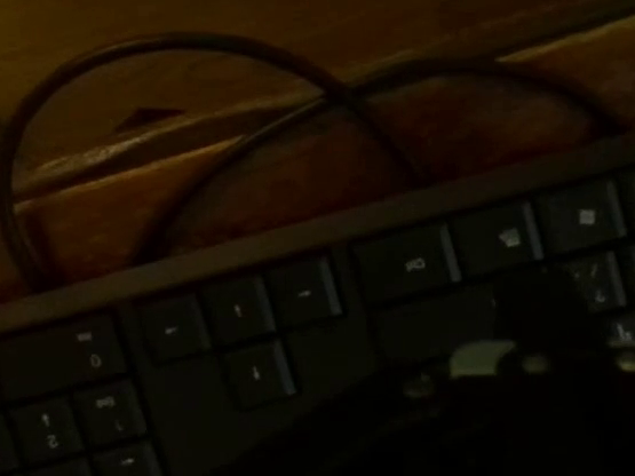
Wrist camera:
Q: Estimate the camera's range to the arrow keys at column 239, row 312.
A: 241 mm
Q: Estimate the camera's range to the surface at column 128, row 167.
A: 259 mm
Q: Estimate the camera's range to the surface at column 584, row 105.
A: 244 mm
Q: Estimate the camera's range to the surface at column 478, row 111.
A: 248 mm
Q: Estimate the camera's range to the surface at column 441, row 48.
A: 250 mm
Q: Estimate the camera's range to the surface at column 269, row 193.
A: 257 mm
